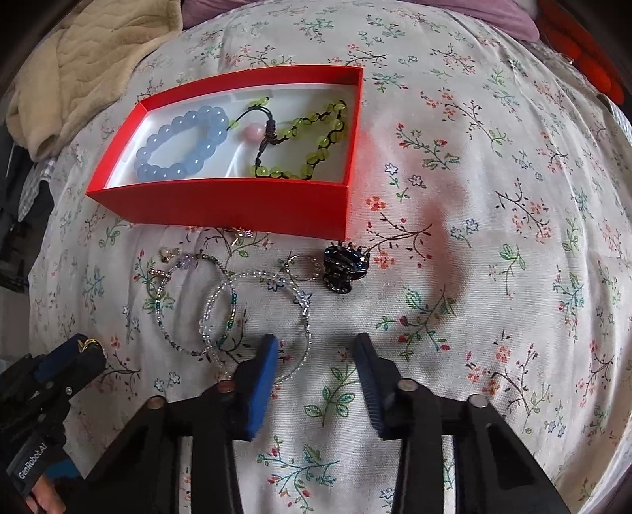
Q1. What's the range from the camera to point <337, 124>? (in centimeters)
A1. 9.7 cm

Q2. How far back from the lens is point <370, 86>? (in centimeters)
A2. 15.9 cm

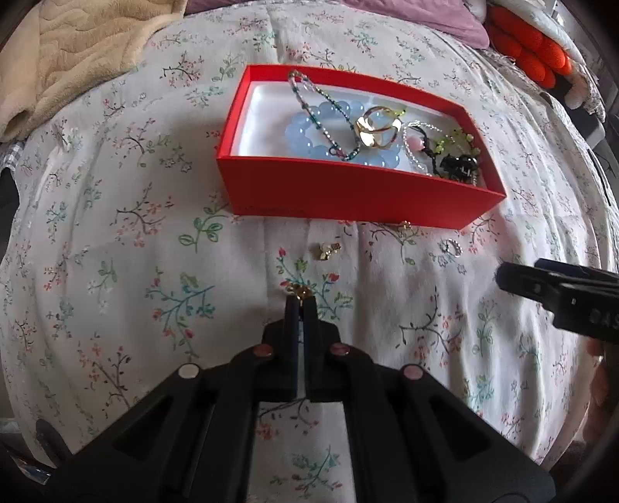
Q3. What's the range from the camera to point <194, 371>? (in centimeters)
A3. 6.4 cm

Q4. How far back from the lens is point <374, 94>? (in centimeters)
A4. 15.0 cm

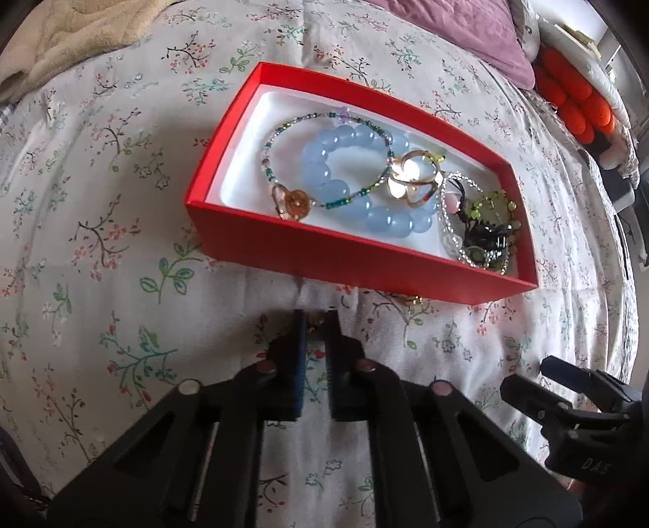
Q5. What's the range from the camera to point <103, 226>? (in centimeters)
A5. 10.8 cm

Q6. How far back from the lens is point <275, 431>? (in centimeters)
A6. 9.9 cm

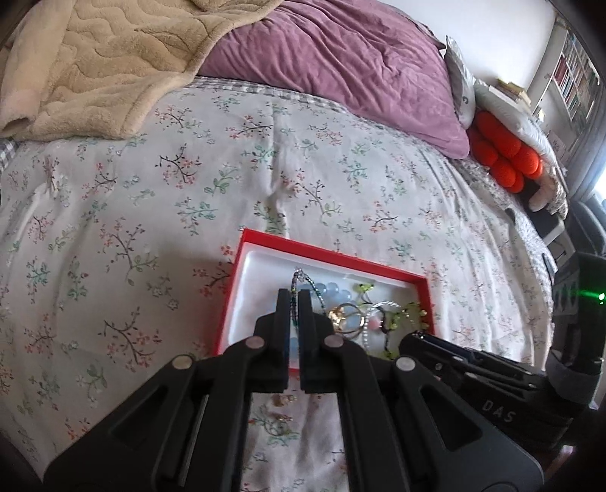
Q7. What's the range from the camera to point <286, 309>? (in centimeters)
A7. 10.3 cm

Q8. How far back from the lens is point <414, 109>? (in centimeters)
A8. 49.2 cm

